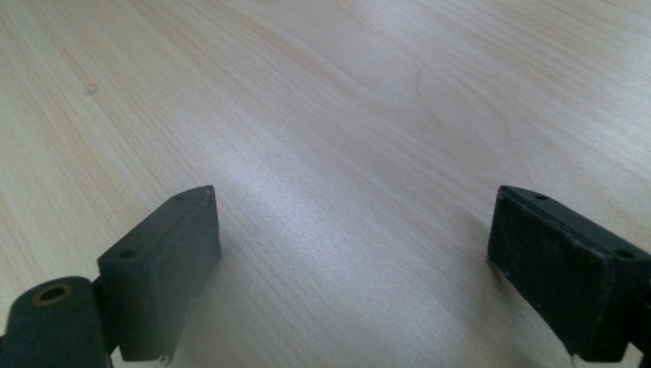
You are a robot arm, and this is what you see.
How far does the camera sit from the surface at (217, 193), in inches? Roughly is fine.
Depth: 4 inches.
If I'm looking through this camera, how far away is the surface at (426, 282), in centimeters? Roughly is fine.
Roughly 10 centimeters from the viewpoint.
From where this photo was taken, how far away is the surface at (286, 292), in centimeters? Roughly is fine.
10 centimeters from the camera.
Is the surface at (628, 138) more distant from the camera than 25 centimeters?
no
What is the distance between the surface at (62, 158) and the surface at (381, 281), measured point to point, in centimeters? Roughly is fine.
Roughly 12 centimeters in a straight line.
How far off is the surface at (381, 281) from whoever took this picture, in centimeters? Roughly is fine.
Somewhere near 10 centimeters.
